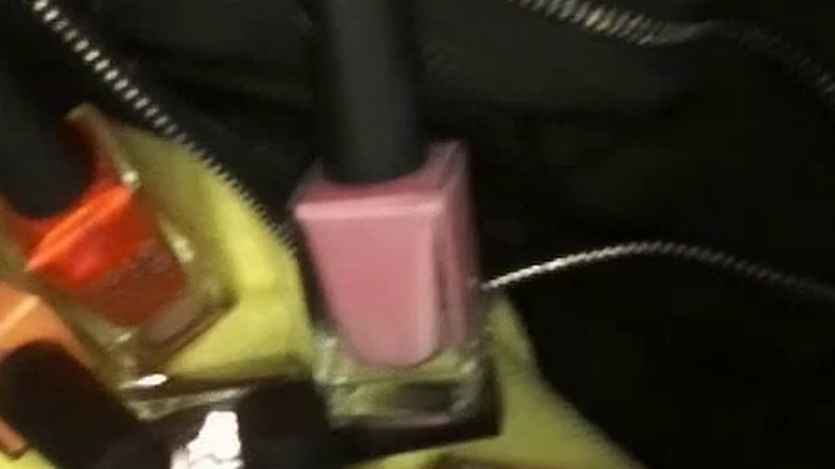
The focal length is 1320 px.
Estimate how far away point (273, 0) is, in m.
0.204
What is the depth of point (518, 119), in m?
0.222
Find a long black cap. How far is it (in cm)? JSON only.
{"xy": [17, 141], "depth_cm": 21.3}
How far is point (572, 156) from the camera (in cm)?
23.3
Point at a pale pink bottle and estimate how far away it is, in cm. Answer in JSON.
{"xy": [385, 222], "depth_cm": 21.4}
